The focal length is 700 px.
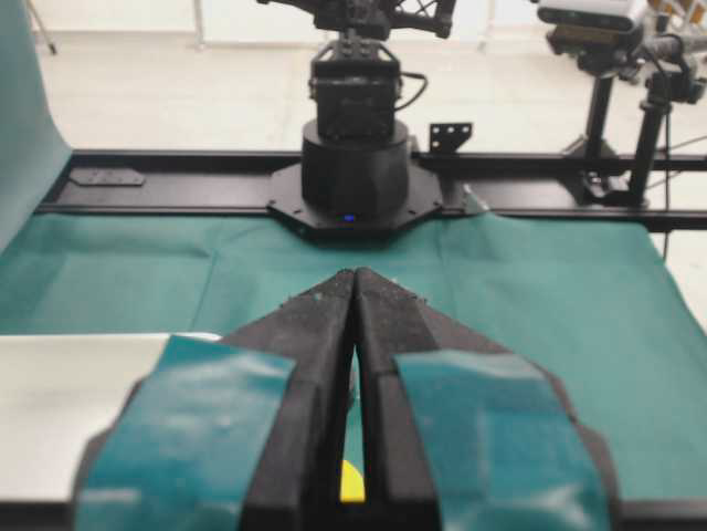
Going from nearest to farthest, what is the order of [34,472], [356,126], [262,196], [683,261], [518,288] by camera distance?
[34,472] < [518,288] < [356,126] < [262,196] < [683,261]

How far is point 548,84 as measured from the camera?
141.93 inches

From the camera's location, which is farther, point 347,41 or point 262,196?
point 262,196

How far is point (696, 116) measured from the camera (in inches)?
118.75

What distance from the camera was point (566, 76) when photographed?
12.228ft

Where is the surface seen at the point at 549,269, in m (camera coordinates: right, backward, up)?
(0.212, -0.716, -0.008)

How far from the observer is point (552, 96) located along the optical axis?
3446mm

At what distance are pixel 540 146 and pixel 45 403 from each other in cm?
264.5

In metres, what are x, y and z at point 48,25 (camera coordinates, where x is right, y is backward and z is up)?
(-1.814, -4.324, 1.454)

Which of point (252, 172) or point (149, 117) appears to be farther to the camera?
point (149, 117)

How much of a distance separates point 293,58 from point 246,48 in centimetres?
36.4

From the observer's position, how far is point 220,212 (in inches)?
31.63

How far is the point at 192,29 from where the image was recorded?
4321 mm

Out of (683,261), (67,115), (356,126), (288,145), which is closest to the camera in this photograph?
(356,126)

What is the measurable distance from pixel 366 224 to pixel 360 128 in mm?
102

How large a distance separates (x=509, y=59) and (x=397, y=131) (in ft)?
11.52

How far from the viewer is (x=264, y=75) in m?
3.73

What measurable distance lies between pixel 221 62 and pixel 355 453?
3.73 meters

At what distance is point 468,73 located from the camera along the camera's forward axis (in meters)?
3.77

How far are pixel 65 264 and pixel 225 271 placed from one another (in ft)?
0.55

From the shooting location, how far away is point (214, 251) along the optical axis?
2.423 ft

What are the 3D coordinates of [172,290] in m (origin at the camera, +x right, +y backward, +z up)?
(-0.163, -0.681, -0.028)

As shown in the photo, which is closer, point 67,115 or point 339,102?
point 339,102
